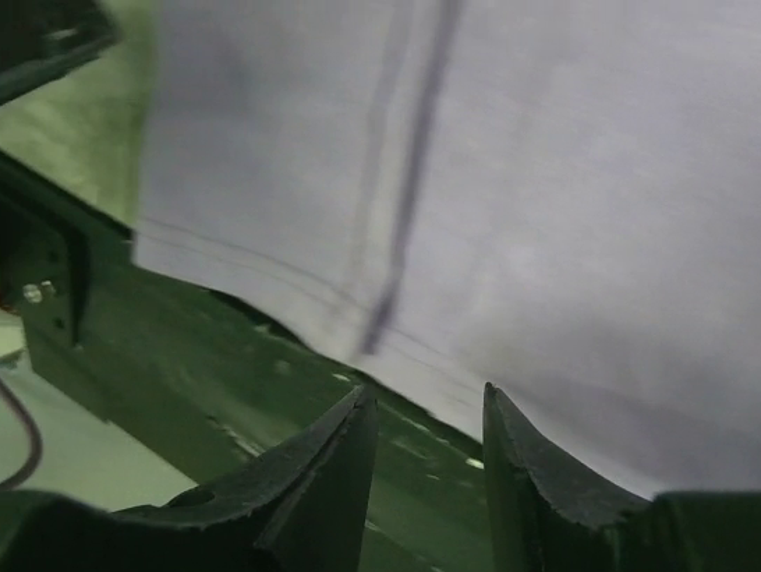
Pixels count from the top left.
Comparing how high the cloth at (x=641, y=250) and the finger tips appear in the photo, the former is higher.
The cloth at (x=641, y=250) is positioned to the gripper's right.
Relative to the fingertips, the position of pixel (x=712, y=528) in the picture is lower.
